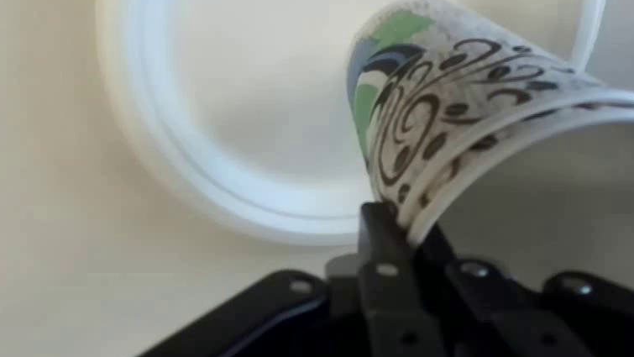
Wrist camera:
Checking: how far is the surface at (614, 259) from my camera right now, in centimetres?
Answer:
19.6 centimetres
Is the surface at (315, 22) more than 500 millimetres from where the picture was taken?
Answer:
no
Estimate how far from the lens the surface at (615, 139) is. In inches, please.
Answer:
7.2 inches
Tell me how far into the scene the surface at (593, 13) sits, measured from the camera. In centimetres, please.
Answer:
30.0 centimetres
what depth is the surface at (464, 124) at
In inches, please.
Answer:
5.9 inches
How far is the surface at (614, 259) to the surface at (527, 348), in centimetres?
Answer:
11.6 centimetres
